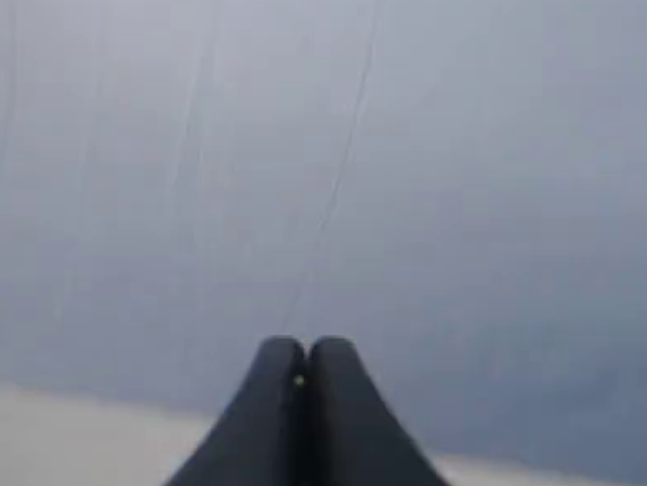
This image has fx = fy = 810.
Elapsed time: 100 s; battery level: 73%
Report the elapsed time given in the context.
100 s

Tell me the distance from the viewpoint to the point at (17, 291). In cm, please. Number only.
77.2

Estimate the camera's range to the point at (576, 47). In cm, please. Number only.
72.1

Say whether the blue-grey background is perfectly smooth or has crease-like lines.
It has crease-like lines

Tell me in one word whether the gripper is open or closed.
Closed

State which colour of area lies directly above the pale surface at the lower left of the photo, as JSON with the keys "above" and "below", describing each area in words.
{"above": "blue-grey area", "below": "pale surface"}

